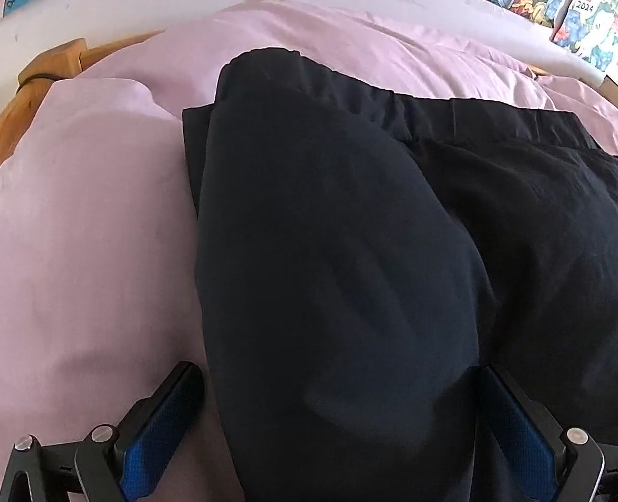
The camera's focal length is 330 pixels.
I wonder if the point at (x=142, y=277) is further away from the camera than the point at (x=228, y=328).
Yes.
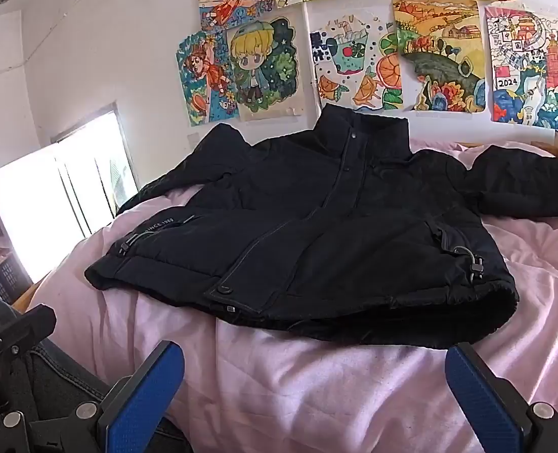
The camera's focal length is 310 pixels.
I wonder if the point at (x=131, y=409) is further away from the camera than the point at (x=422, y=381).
No.
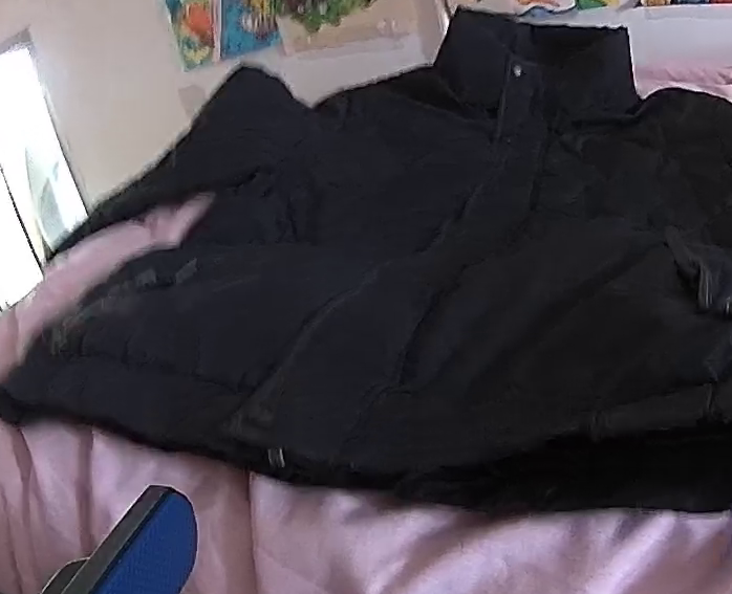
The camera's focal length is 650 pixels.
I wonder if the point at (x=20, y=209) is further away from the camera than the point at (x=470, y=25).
Yes.
